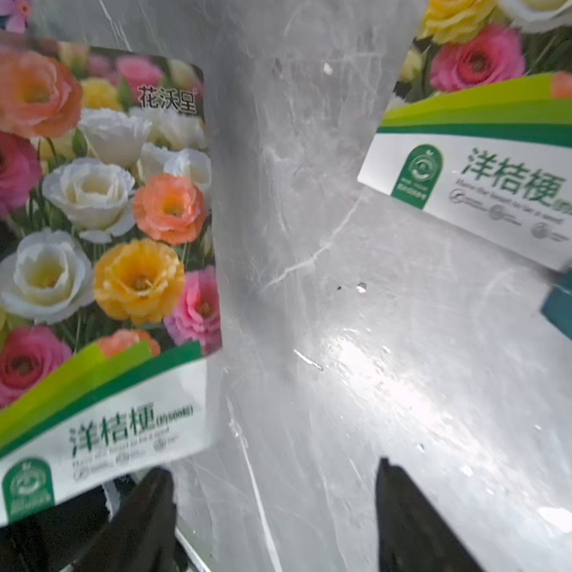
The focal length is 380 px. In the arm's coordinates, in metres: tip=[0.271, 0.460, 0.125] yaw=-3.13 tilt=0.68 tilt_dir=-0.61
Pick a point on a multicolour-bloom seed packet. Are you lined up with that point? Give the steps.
Multicolour-bloom seed packet: pixel (68, 269)
Where the gripper would land if lowered straight down: (387, 364)
Gap right in the picture ≈ -0.095 m
Gap up in the picture ≈ 0.046 m
Picture right, in the arm's axes = (cos(yaw), sin(yaw)) = (cos(-3.13), sin(-3.13)) = (-1.000, -0.012)
Picture up, in the arm's axes = (-sin(yaw), cos(yaw)) = (0.012, -1.000)
Move = gap right · picture right + gap up · picture up = -0.095 · (-1.000, -0.012) + 0.046 · (0.012, -1.000) = (0.096, -0.045) m
New position = tip + move = (0.271, 0.460) + (0.096, -0.045) = (0.367, 0.415) m
Length of the move = √(0.096² + (-0.045)²) = 0.106 m
Lined up (within 0.02 m)? 0.106 ≥ 0.02, so no
